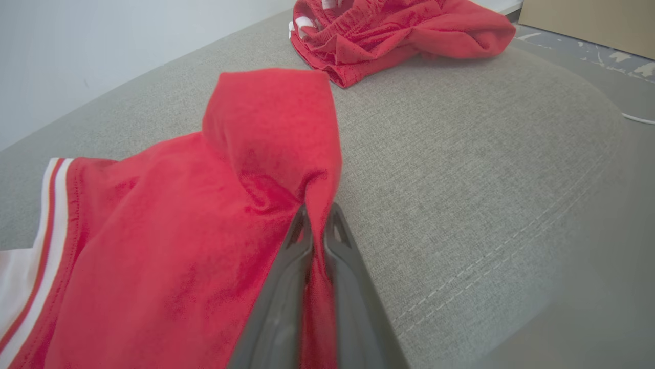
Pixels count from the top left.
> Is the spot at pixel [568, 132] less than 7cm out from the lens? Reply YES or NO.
NO
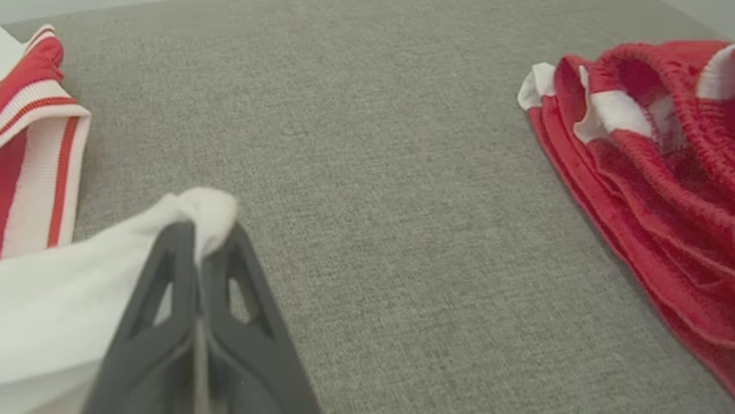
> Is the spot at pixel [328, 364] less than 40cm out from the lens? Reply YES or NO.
YES
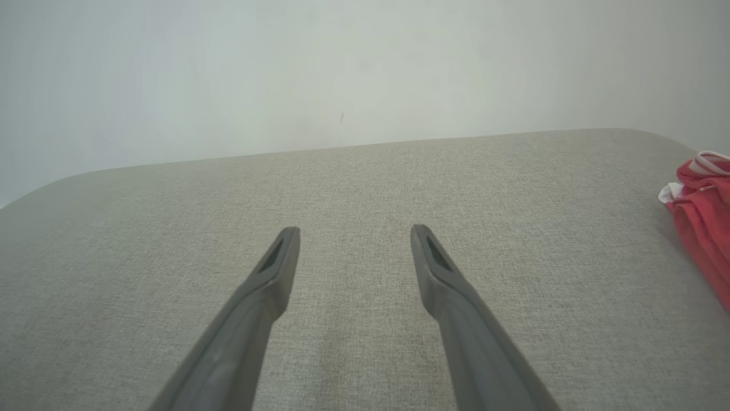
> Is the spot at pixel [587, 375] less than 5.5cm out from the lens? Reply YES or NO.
NO
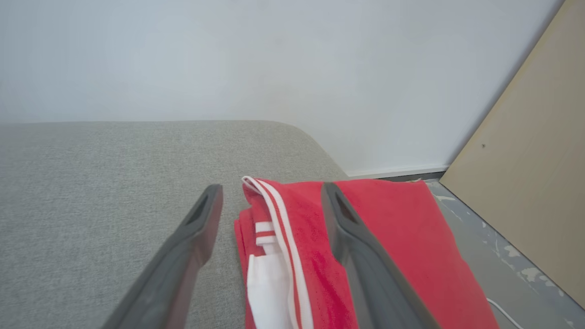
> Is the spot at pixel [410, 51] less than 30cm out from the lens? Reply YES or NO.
NO
